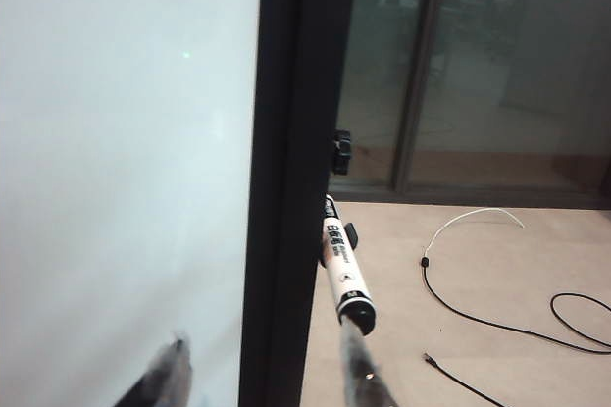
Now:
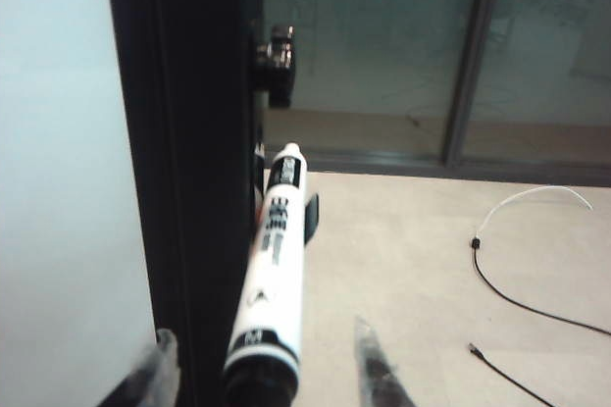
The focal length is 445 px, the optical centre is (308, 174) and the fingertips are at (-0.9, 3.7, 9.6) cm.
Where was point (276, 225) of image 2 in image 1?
[337, 241]
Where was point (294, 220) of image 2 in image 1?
[344, 237]
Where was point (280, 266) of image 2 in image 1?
[350, 262]
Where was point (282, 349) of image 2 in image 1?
[367, 299]
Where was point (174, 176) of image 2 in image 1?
[282, 214]
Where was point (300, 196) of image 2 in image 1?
[340, 223]
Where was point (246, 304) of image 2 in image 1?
[339, 281]
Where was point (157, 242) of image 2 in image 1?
[258, 256]
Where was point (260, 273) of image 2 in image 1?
[340, 266]
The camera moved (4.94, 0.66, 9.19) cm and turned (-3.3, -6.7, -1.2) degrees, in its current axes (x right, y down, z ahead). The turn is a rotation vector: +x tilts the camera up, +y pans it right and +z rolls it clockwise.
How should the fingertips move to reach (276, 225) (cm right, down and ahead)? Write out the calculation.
Same point in image 1: (337, 241)
Lens distortion: small
Corrected for the turn = (337, 241) rotated by (3.3, 6.7, 1.2) degrees = (388, 217)
Disparity in x = 388 - 276 = 112 px
Pixels from centre = 388 - 308 = 80 px
Depth = (focal length * move right - pixels from centre * move ahead) / disparity = (445 * 4.94 - 80 * 9.19) / 112 = (2198.3 - 735.2) / 112 = 1463.1 / 112 = 13.1 cm
Right of the camera = (x - centre x) * depth / focal length = (276 - 308) * 13.1 / 445 = -0.9 cm
Down from the camera = (y - centre y) * depth / focal length = (225 - 174) * 13.1 / 445 = 1.5 cm
Offset = (right, down, depth) - fingertips = (-0.9, 1.5, 13.1) - (-0.9, 3.7, 9.6) = (0.0, -2.2, 3.5) cm
Between the fingers? no
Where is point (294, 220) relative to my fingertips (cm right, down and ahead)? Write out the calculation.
Same point in image 1: (344, 237)
Lens distortion: small
Corrected for the turn = (344, 237) rotated by (3.3, 6.7, 1.2) degrees = (396, 213)
Disparity in x = 396 - 294 = 102 px
Pixels from centre = 396 - 308 = 88 px
Depth = (focal length * move right - pixels from centre * move ahead) / disparity = (445 * 4.94 - 88 * 9.19) / 102 = (2198.3 - 808.72) / 102 = 1389.58 / 102 = 13.6 cm
Right of the camera = (x - centre x) * depth / focal length = (294 - 308) * 13.6 / 445 = -0.4 cm
Down from the camera = (y - centre y) * depth / focal length = (220 - 174) * 13.6 / 445 = 1.4 cm
Offset = (right, down, depth) - fingertips = (-0.4, 1.4, 13.6) - (-0.9, 3.7, 9.6) = (0.5, -2.3, 4.0) cm
Between the fingers? no
